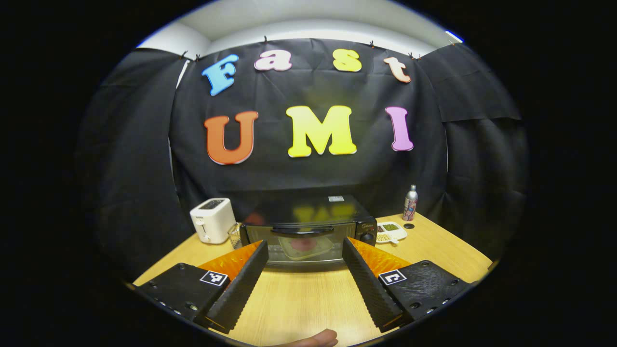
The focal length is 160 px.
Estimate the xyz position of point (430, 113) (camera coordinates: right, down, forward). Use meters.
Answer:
(0.847, -0.488, 0.711)

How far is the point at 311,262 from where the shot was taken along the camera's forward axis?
0.361 meters

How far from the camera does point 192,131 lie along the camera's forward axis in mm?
655

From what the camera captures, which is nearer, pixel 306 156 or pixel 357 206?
pixel 357 206

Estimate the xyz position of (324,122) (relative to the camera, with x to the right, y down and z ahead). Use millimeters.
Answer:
(91, -319, 753)

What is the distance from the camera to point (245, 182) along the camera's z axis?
75.3 centimetres

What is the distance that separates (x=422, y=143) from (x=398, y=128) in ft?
0.710

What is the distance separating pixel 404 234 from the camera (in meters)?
0.474

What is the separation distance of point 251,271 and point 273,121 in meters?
0.764

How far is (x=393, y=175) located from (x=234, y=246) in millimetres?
866

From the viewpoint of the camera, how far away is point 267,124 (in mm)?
725

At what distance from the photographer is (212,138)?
0.690m

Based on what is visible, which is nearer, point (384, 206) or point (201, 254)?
point (201, 254)

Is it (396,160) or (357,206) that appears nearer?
(357,206)

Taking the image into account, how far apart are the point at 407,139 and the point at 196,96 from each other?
128.4 centimetres

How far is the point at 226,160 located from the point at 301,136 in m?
0.417

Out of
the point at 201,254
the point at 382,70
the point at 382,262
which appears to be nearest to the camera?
the point at 382,262

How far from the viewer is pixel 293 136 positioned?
0.750 metres

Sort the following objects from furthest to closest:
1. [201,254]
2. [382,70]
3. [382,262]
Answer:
[382,70]
[201,254]
[382,262]

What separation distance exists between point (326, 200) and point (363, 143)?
0.465 metres

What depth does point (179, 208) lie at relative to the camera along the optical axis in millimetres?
638

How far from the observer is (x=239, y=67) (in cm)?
63.0

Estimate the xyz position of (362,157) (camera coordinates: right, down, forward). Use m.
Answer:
(0.292, -0.113, 0.766)
